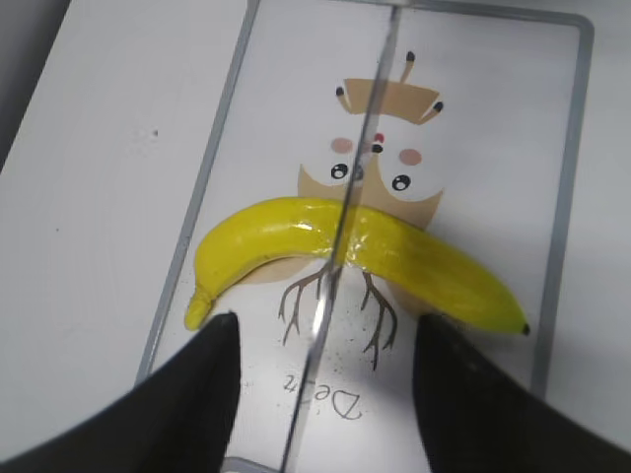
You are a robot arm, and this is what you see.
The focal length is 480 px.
Input: distance camera the surface at (345, 450)
a: 0.26 m
b: 0.09 m
c: 0.16 m
d: 0.05 m
Output: a
Input: Compute the norm of the vector from the surface at (593, 399) to the surface at (481, 451).
a: 0.11 m
b: 0.22 m
Output: b
Input: How much distance separates the camera from the surface at (277, 415)?
a: 0.27 m
b: 0.41 m
Output: a
